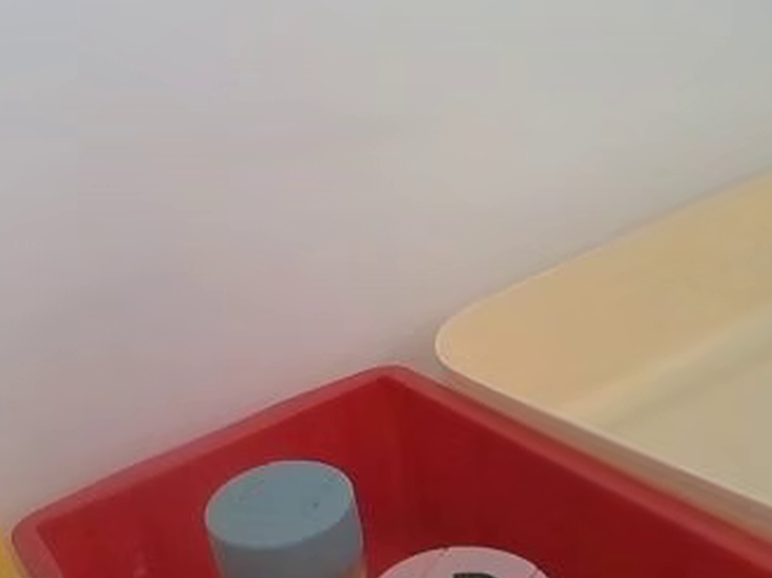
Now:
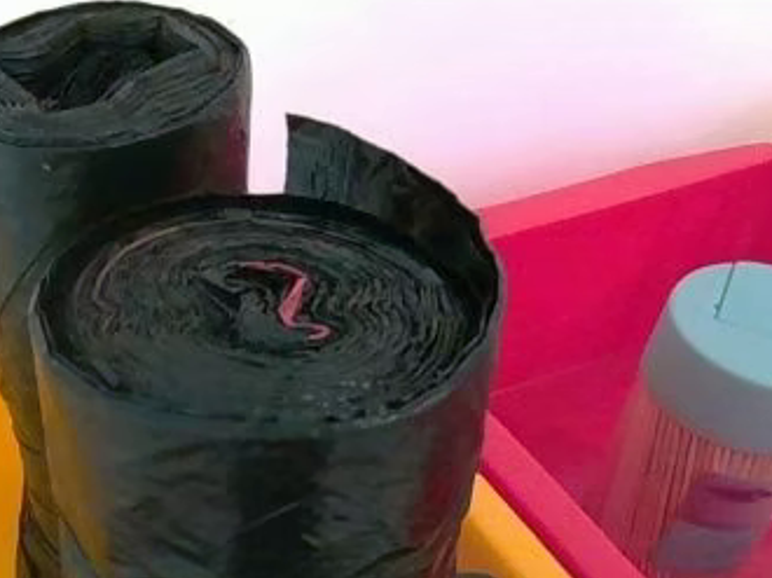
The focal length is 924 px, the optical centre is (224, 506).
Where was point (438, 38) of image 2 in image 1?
[78, 358]
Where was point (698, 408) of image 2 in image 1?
[235, 573]
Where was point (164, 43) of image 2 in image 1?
out of view
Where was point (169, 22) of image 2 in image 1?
out of view
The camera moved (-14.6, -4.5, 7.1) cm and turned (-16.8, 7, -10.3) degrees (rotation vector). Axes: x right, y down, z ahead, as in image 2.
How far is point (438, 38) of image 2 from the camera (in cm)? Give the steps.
Match in image 1: (78, 358)
Lens distortion: small
Corrected for the turn = (78, 358) rotated by (16.8, -7, 10.3) degrees = (-3, 11)
Parallax in x = -3 - 438 = -441 px
Pixels from centre = -3 - 224 = -227 px
Depth = (focal length × move right - pixels from centre × move ahead) / parallax = (924 × (-14.6) - (-227) × 7.1) / (-441) = (-13490.4 - (-1611.7)) / (-441) = -11878.7 / (-441) = 26.9 cm
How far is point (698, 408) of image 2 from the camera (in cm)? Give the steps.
Match in image 1: (235, 573)
Lens distortion: small
Corrected for the turn = (235, 573) rotated by (16.8, -7, 10.3) degrees = (133, 290)
Parallax in x = 133 - 698 = -565 px
Pixels from centre = 133 - 224 = -91 px
Depth = (focal length × move right - pixels from centre × move ahead) / parallax = (924 × (-14.6) - (-91) × 7.1) / (-565) = (-13490.4 - (-646.1)) / (-565) = -12844.3 / (-565) = 22.7 cm
